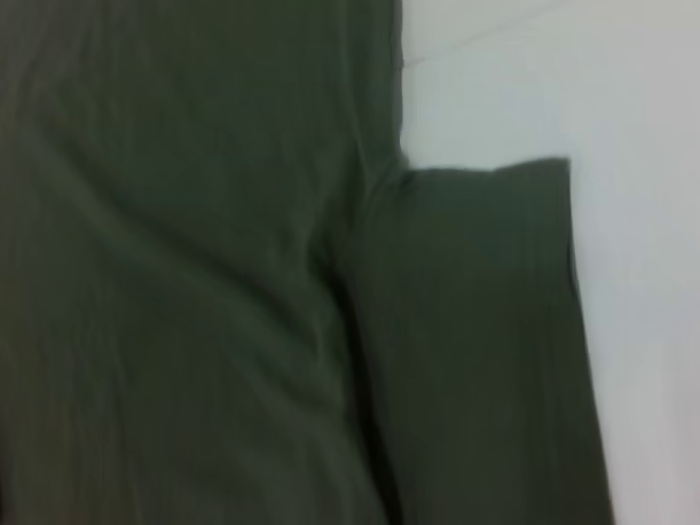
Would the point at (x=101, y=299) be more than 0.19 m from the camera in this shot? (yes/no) yes
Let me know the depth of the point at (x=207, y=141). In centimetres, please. 45.1 cm
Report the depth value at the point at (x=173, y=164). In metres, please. 0.463 m
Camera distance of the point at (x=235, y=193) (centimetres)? 42.2 cm
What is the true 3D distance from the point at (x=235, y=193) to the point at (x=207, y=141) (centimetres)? 5.2 cm
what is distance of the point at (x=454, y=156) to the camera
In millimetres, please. 346 mm
